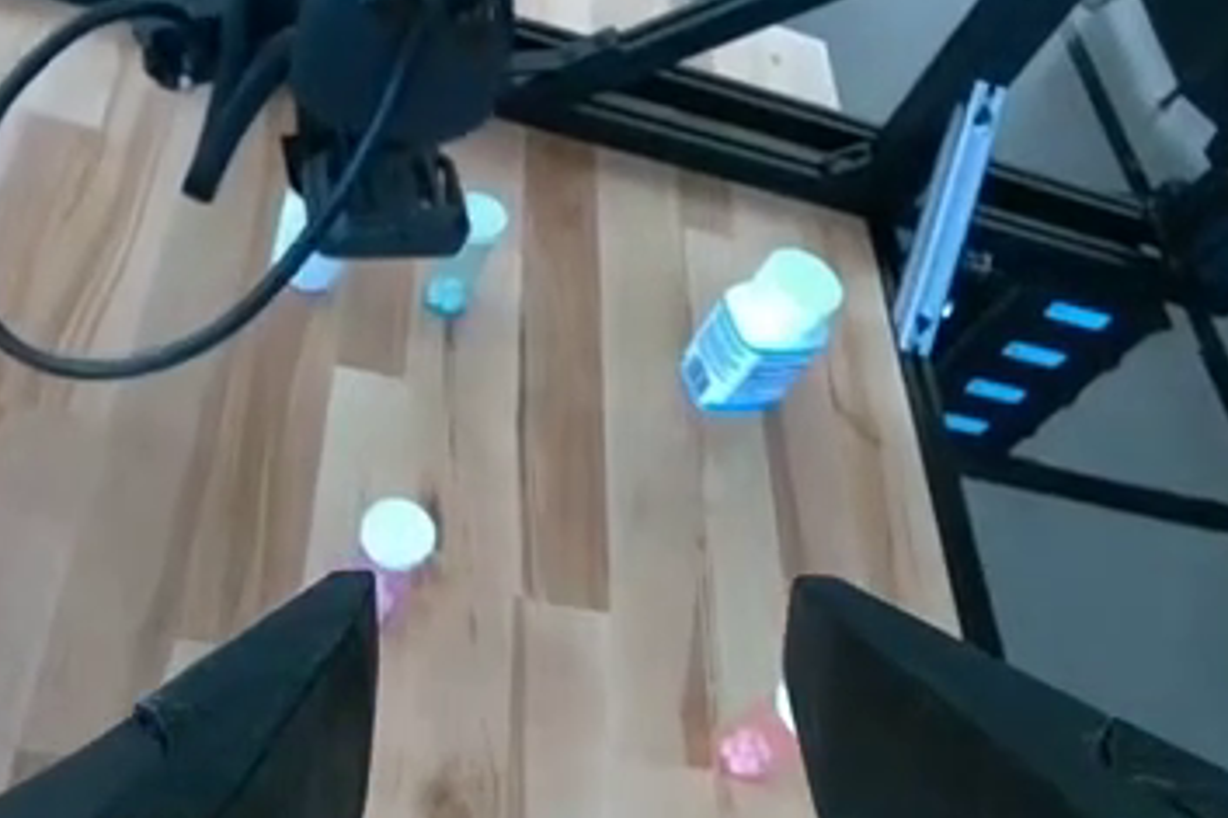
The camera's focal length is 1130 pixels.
Query: If this photo were flipped upside down, would the white-capped bottle located at <767, 325> appear above the white cap located at <398, 523>?
Result: no
Query: Rotating the picture 90 degrees counterclockwise, which would sit farther right, the white-capped bottle located at <767, 325> or the white cap located at <398, 523>?
Result: the white cap
